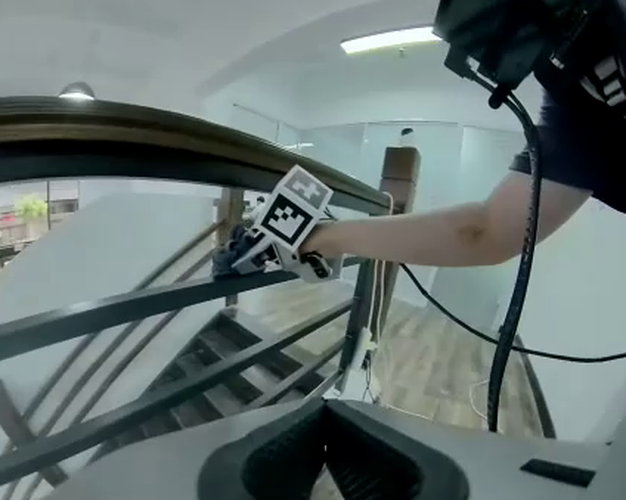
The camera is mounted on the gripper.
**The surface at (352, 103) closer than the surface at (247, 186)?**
No

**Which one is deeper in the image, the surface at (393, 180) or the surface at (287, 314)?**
The surface at (287, 314)

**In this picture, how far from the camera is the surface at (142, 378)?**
4.3 feet

